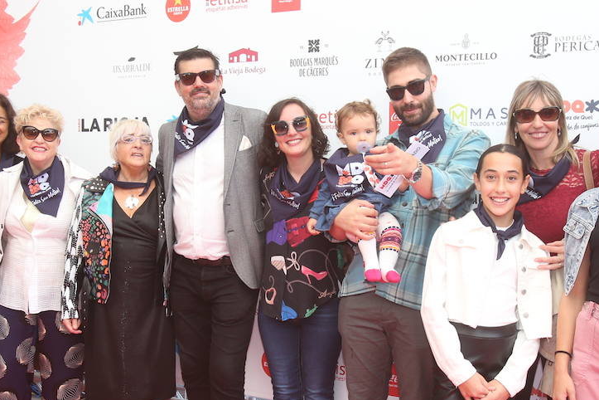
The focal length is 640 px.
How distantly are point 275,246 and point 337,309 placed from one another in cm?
39

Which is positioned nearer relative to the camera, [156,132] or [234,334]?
[234,334]

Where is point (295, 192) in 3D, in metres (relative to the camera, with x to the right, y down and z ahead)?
(-0.02, -0.03, 2.77)

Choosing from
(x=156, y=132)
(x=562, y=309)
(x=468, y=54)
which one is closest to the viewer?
(x=562, y=309)

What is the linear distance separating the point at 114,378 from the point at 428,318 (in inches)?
66.8

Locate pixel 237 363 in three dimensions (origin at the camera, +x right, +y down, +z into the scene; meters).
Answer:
(-0.29, 0.77, 2.93)

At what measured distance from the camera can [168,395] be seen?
3.19 m

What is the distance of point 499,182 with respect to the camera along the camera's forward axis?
2200mm

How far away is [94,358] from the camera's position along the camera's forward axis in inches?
123

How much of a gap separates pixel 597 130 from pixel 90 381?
8.83 feet

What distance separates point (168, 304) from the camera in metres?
3.11

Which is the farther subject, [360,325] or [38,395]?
[38,395]

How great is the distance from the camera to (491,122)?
3063 mm

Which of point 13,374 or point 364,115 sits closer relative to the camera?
point 364,115

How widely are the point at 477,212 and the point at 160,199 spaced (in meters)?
1.53

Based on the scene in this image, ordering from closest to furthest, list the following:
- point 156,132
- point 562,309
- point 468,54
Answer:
point 562,309
point 468,54
point 156,132

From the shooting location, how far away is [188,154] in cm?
302

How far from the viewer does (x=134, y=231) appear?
9.94 ft

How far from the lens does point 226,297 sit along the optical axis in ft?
9.59

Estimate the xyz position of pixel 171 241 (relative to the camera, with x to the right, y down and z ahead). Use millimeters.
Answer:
(-602, 197, 3000)

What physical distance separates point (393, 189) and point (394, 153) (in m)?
0.21

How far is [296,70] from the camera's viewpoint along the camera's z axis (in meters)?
3.46

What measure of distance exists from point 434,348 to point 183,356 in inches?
52.3
